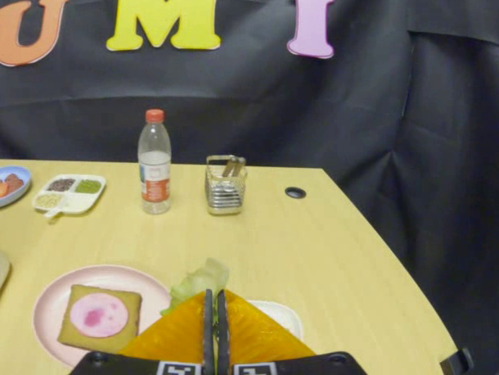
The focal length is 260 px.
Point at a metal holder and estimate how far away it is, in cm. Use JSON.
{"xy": [225, 186], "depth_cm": 54.8}
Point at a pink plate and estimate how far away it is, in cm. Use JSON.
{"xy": [47, 311], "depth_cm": 25.7}
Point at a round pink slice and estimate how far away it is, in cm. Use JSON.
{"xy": [99, 315], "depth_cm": 26.6}
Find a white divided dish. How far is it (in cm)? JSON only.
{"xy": [69, 193], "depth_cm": 54.6}
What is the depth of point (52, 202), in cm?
50.3
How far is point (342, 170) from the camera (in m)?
0.96
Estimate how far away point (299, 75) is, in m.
0.80
